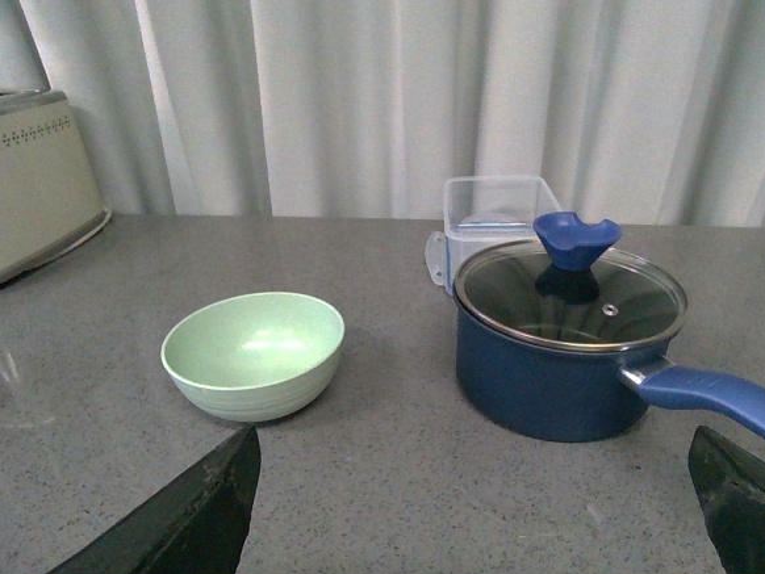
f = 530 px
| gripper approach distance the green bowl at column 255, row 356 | 30 centimeters |
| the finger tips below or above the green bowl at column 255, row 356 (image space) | below |
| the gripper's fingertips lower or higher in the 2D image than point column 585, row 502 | higher |
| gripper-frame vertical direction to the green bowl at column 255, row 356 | down |
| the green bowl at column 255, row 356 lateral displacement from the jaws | left 15 centimeters |
